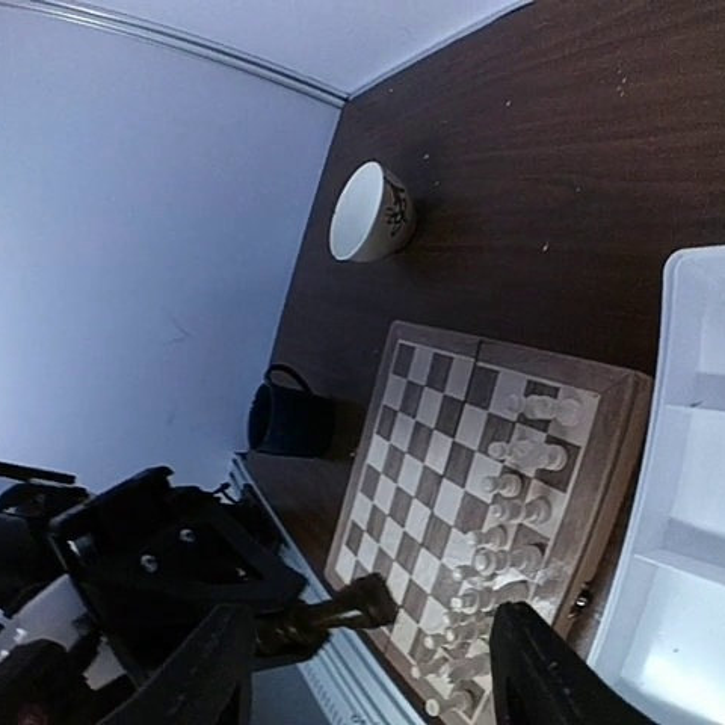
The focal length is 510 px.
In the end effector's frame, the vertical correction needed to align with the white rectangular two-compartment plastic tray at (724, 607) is 11.1 cm down.
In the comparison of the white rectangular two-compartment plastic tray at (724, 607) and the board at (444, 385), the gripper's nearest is the white rectangular two-compartment plastic tray.
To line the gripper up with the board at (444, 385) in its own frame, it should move 6.3 cm right and 10.1 cm down.
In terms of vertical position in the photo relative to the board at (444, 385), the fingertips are further down.
